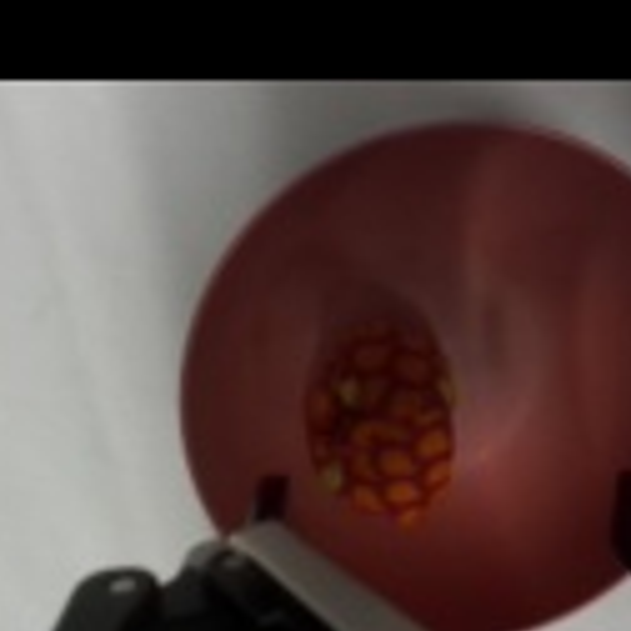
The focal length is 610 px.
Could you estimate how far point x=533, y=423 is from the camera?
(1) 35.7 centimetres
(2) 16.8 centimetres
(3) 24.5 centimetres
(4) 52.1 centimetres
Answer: (3)
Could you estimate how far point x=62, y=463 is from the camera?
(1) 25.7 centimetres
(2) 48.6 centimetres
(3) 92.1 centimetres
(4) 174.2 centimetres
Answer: (1)
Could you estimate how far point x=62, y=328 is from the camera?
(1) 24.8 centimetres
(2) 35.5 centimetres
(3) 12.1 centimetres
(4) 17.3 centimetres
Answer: (1)
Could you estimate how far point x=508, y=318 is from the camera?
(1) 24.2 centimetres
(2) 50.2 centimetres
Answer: (1)
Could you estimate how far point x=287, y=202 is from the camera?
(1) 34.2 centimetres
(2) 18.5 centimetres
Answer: (2)
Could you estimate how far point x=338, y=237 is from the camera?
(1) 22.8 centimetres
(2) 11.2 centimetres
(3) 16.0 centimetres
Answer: (1)
